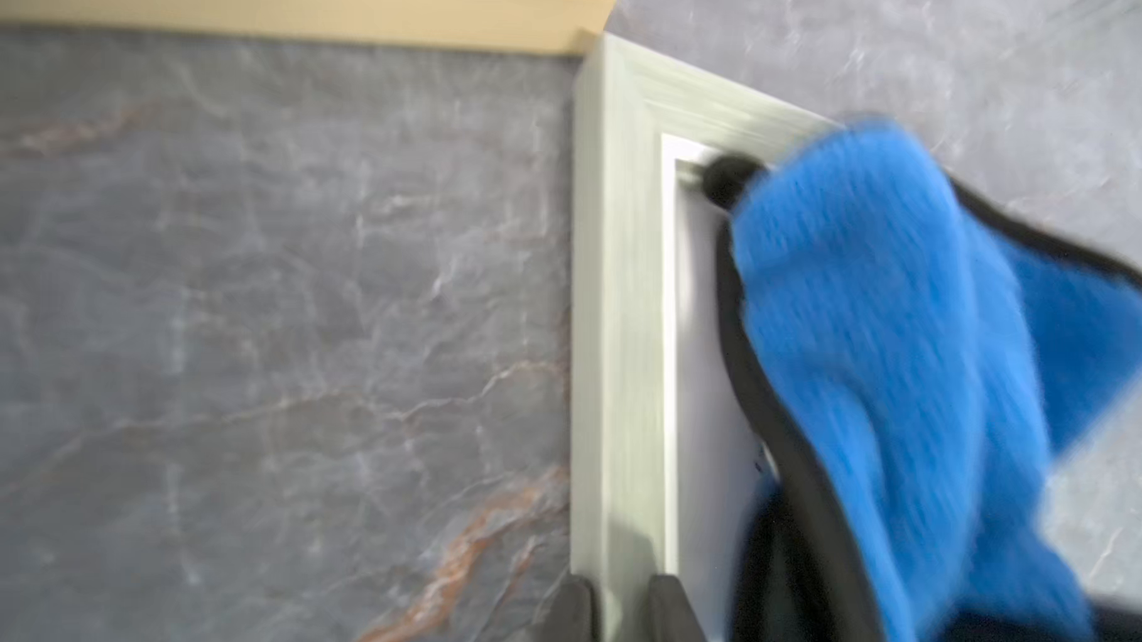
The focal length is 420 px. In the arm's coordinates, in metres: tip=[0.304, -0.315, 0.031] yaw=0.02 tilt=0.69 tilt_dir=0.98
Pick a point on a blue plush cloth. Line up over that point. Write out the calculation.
Blue plush cloth: at (944, 349)
Going straight down, the gripper lands at: (606, 600)
Offset right in the image ≈ 0.058 m
Offset up in the image ≈ 0.052 m
Image right, in the arm's axes = (cos(yaw), sin(yaw)) = (cos(0.02), sin(0.02)) = (1.000, 0.020)
Image up, in the arm's axes = (-sin(yaw), cos(yaw)) = (-0.020, 1.000)
Move = offset right × image right + offset up × image up = 0.058 × (1.000, 0.020) + 0.052 × (-0.020, 1.000) = (0.057, 0.053) m
New position = tip + move = (0.304, -0.315) + (0.057, 0.053) = (0.361, -0.262) m
Length of the move = √(0.057² + 0.053²) = 0.078 m
Lined up already (within 0.02 m)? 0.078 ≥ 0.02, so no
